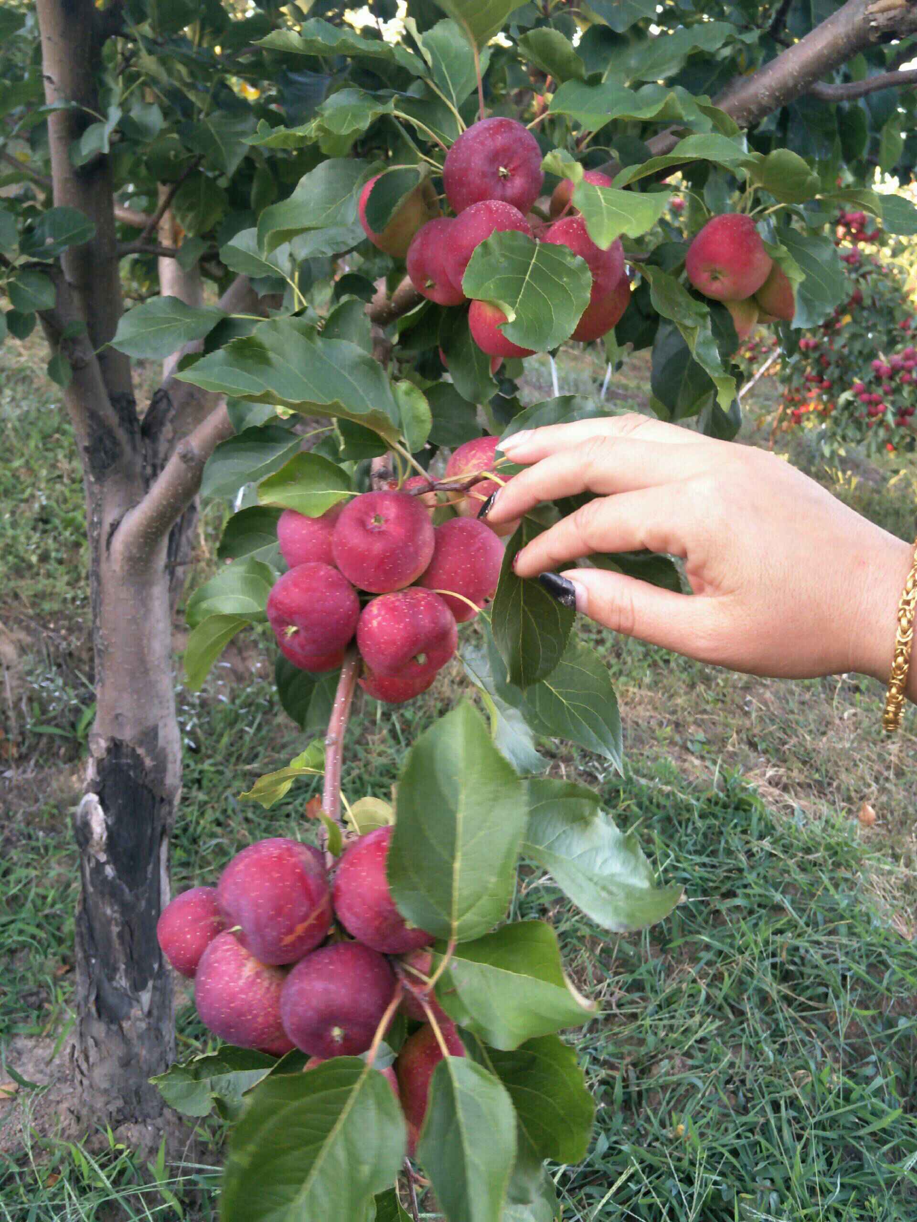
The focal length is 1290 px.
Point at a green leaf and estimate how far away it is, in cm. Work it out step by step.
Pixel: (456, 830)
Endpoints: (451, 937), (466, 703)
Apparent span = √((466 − 451)² + (937 − 703)²) = 234 px
Physical span ≈ 7.3 cm
Depth = focal length × physical span ÷ apparent span = 1290 × 7.3 ÷ 234 = 40.2 cm
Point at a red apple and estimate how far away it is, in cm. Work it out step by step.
Pixel: (372, 898)
Endpoints: (354, 842), (391, 953)
Apparent span = √((391 − 354)² + (953 − 842)²) = 117 px
Physical span ≈ 4.0 cm
Depth = focal length × physical span ÷ apparent span = 1290 × 4.0 ÷ 117 = 44.1 cm
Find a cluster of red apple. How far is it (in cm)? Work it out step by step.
Pixel: (311, 962)
Endpoints: (193, 889), (462, 1055)
Apparent span = √((462 − 193)² + (1055 − 889)²) = 316 px
Physical span ≈ 11.0 cm
Depth = focal length × physical span ÷ apparent span = 1290 × 11.0 ÷ 316 = 44.9 cm
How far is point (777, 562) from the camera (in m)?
0.488
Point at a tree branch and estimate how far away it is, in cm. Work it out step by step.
Pixel: (169, 491)
Endpoints: (120, 563), (225, 401)
Apparent span = √((225 − 120)² + (563 − 401)²) = 193 px
Physical span ≈ 13.8 cm
Depth = focal length × physical span ÷ apparent span = 1290 × 13.8 ÷ 193 = 92.2 cm
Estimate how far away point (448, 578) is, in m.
0.531
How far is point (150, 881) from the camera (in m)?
1.039
